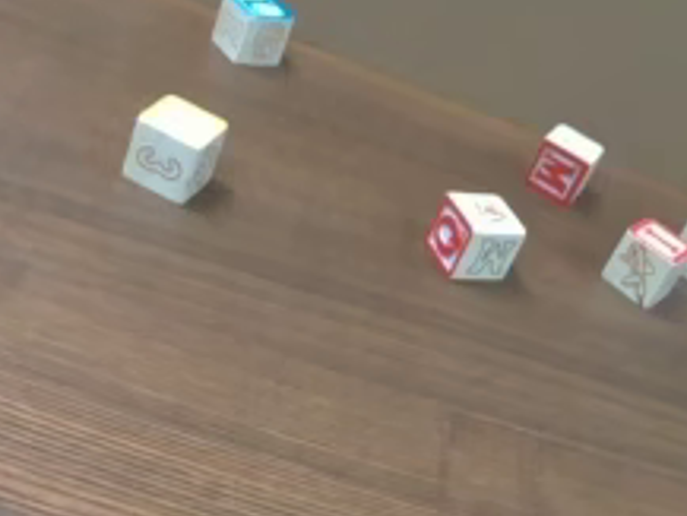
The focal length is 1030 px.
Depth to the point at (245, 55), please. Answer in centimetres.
about 56.7 centimetres

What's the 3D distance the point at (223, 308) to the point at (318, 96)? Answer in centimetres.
about 20.6 centimetres

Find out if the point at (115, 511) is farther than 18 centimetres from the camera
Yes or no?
yes

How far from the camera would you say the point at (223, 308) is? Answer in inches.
about 15.6 inches

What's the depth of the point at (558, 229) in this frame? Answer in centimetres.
about 54.3 centimetres

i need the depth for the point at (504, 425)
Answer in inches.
about 15.7 inches

